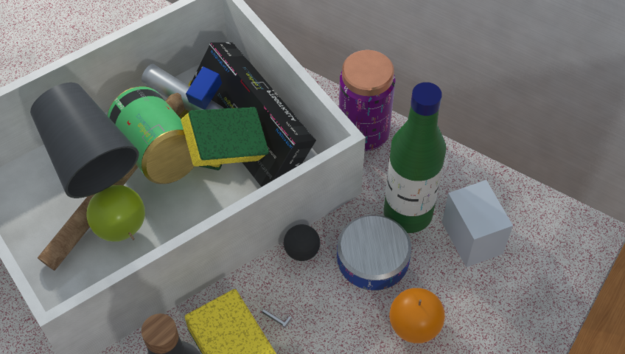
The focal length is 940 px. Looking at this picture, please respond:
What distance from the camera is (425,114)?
0.948 m

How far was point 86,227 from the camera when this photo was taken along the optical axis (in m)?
1.096

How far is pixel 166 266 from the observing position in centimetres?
99.2

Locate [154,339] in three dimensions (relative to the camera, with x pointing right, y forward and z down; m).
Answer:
(-0.135, 0.801, 0.139)

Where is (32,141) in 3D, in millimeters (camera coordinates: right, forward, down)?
(-350, 1172, -45)

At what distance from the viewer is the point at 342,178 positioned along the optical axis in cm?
109.1

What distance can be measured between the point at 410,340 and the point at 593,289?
0.758ft

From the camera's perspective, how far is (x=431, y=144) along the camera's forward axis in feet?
3.243

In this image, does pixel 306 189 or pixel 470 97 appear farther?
pixel 470 97

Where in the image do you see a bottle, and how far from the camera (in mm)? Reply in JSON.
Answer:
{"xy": [416, 162], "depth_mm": 1000}

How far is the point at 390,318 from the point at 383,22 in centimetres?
67.7

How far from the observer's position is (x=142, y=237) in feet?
3.663

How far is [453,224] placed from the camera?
1090mm

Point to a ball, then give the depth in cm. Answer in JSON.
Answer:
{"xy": [301, 243], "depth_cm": 106.9}

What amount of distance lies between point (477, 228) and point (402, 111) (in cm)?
69.8

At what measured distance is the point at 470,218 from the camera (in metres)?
1.054

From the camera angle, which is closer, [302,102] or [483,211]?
[483,211]

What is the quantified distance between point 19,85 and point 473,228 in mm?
548

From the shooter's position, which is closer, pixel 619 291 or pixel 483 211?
pixel 483 211
